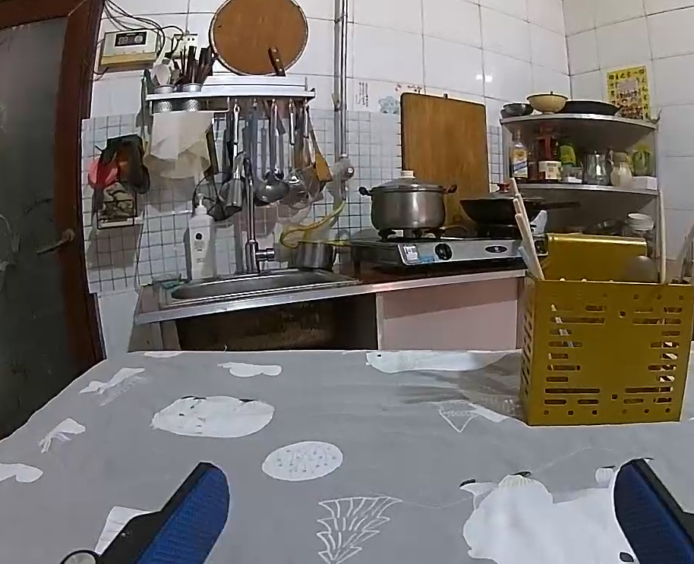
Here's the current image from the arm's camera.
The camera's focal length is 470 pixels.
Q: Which is nearer to us in this shot, the pot near (408,204) or the yellow slotted utensil holder near (605,354)?
1. the yellow slotted utensil holder 2. the pot
A: 1
Q: For this image, determine the depth of the surface at (125,204).
1. 0.5 m 2. 2.2 m 3. 0.8 m 4. 1.3 m
A: 4
Q: Quick one: depth of the sink counter near (260,292)?
1. 0.6 m 2. 1.1 m
A: 2
Q: Which is nearer in depth, the surface at (266,477) or the surface at (91,73)?
1. the surface at (266,477) 2. the surface at (91,73)
A: 1
